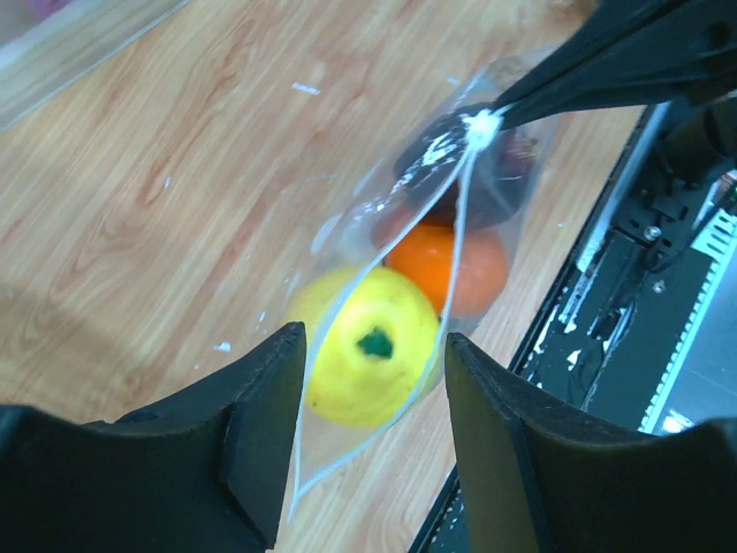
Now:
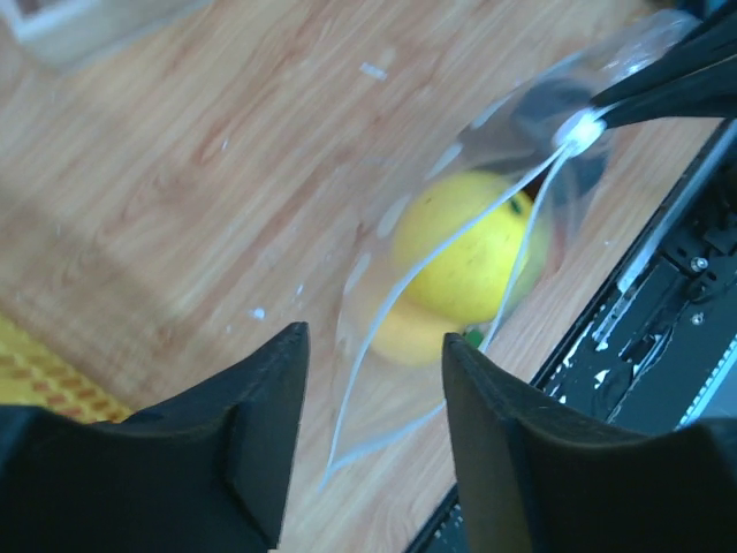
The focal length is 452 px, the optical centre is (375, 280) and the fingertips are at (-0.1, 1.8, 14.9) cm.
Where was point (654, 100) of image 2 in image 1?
[535, 102]
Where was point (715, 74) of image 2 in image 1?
[576, 75]
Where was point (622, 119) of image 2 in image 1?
[515, 119]
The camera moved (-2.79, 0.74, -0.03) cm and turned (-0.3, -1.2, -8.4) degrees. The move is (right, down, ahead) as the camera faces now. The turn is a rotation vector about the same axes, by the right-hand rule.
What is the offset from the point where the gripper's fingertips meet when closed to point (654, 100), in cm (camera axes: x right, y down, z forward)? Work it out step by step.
Match in image 1: (535, 102)
Lens distortion: small
Corrected for the turn = (535, 102) rotated by (0.3, 1.2, 8.4) degrees = (571, 124)
Shift in x = 571 - 654 = -83 px
Pixels from centre = 571 - 375 = 196 px
Depth = (focal length * move right - pixels from centre * move ahead) / shift = (452 * (-2.79) - 196 * (-0.03)) / (-83) = (-1261.08 - (-5.88)) / (-83) = -1255.2 / (-83) = 15.1 cm
Right of the camera: about 9.5 cm
Down from the camera: about -6.1 cm
From the fingertips = (right, down, depth) - fingertips = (9.5, -6.1, 15.1) - (-0.1, 1.8, 14.9) = (9.6, -7.9, 0.2) cm
If I closed now, would that point be between the fingertips? no
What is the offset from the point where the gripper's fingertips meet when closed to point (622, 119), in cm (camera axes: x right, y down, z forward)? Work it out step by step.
Match in image 1: (515, 119)
Lens distortion: small
Corrected for the turn = (515, 119) rotated by (0.3, 1.2, 8.4) degrees = (548, 138)
Shift in x = 548 - 622 = -74 px
Pixels from centre = 548 - 375 = 173 px
Depth = (focal length * move right - pixels from centre * move ahead) / shift = (452 * (-2.79) - 173 * (-0.03)) / (-74) = (-1261.08 - (-5.19)) / (-74) = -1255.89 / (-74) = 17.0 cm
Right of the camera: about 9.5 cm
Down from the camera: about -6.1 cm
From the fingertips = (right, down, depth) - fingertips = (9.5, -6.1, 17.0) - (-0.1, 1.8, 14.9) = (9.6, -7.9, 2.1) cm
If I closed now, would that point be between the fingertips? no
